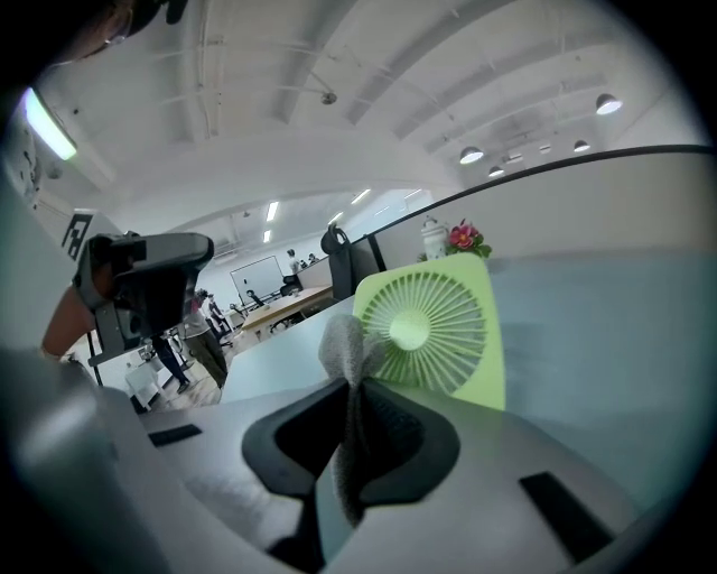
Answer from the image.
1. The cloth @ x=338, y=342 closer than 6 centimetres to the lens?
No
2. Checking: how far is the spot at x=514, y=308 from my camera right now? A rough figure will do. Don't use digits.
Twenty-one centimetres
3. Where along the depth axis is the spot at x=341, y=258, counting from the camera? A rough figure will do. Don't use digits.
Ninety-six centimetres
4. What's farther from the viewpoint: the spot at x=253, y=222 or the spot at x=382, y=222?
The spot at x=382, y=222
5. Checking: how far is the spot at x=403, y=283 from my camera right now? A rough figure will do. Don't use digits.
Sixteen centimetres
